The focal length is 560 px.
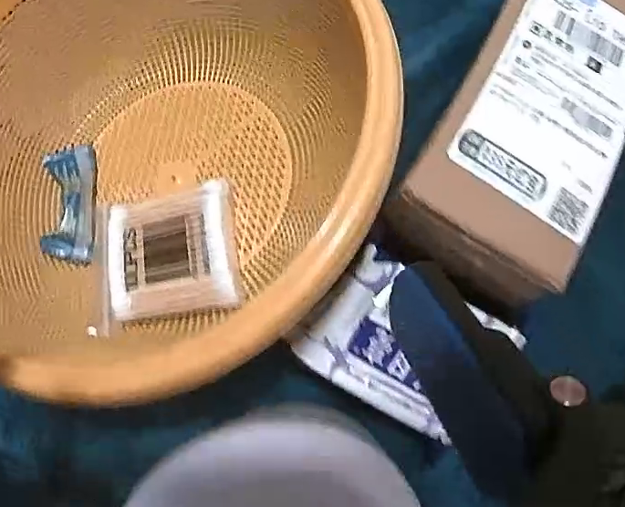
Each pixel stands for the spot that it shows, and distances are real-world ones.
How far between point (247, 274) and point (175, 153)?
0.095 m

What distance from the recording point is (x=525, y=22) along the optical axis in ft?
0.798

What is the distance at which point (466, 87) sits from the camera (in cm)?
23.7

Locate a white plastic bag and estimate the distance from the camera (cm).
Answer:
(377, 349), 27.0 cm

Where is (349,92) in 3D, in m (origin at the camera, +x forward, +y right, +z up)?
(0.257, 0.019, 0.074)

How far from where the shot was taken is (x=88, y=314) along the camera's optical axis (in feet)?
0.968

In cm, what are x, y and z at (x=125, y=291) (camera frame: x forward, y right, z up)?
(28.5, -9.7, -2.2)

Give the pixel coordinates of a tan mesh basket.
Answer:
(349, 48)

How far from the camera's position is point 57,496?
11.53 inches

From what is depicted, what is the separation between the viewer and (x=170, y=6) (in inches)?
12.27

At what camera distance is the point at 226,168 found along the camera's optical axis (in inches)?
12.77

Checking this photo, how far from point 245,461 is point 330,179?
0.160 meters

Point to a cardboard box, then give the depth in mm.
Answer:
[532, 121], 232 mm

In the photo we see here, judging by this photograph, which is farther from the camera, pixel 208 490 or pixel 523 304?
pixel 523 304

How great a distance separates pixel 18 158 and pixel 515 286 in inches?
11.67

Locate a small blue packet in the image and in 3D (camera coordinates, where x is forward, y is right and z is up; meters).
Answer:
(71, 217), at (0.313, -0.143, 0.019)

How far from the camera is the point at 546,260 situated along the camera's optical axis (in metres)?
0.220

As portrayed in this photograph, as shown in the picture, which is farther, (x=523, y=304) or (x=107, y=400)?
(x=523, y=304)

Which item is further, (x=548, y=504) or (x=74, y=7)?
(x=74, y=7)

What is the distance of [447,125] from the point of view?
0.233 meters

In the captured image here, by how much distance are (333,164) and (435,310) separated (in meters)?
0.181
